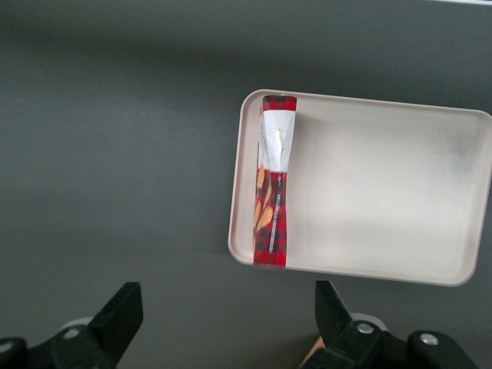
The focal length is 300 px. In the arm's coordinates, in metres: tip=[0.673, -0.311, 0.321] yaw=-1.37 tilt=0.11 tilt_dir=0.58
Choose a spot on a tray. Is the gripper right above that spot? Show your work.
Tray: pixel (383, 192)
Where the gripper would land: (247, 210)
Gap right in the image ≈ 0.208 m
Gap up in the image ≈ 0.026 m
Image right, in the arm's axes = (cos(yaw), sin(yaw)) = (cos(-1.37), sin(-1.37)) = (0.199, -0.980)
Image up, in the arm's axes = (-sin(yaw), cos(yaw)) = (0.980, 0.199)
Move = gap right * image right + gap up * image up = 0.208 * (0.199, -0.980) + 0.026 * (0.980, 0.199) = (0.067, -0.199) m
New position = tip + move = (0.673, -0.311) + (0.067, -0.199) = (0.740, -0.510) m
Distance to move = sqrt(0.067^2 + (-0.199)^2) = 0.210 m
Lined up (within 0.02 m)? 0.210 >= 0.02, so no
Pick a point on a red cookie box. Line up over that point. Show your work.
Red cookie box: pixel (271, 179)
Where the gripper would land: (247, 210)
Gap right in the image ≈ 0.033 m
Gap up in the image ≈ 0.050 m
Image right, in the arm's axes = (cos(yaw), sin(yaw)) = (cos(-1.37), sin(-1.37)) = (0.199, -0.980)
Image up, in the arm's axes = (-sin(yaw), cos(yaw)) = (0.980, 0.199)
Move = gap right * image right + gap up * image up = 0.033 * (0.199, -0.980) + 0.050 * (0.980, 0.199) = (0.056, -0.022) m
New position = tip + move = (0.673, -0.311) + (0.056, -0.022) = (0.729, -0.333) m
Distance to move = sqrt(0.056^2 + (-0.022)^2) = 0.060 m
Lined up already (within 0.02 m)? 0.060 >= 0.02, so no
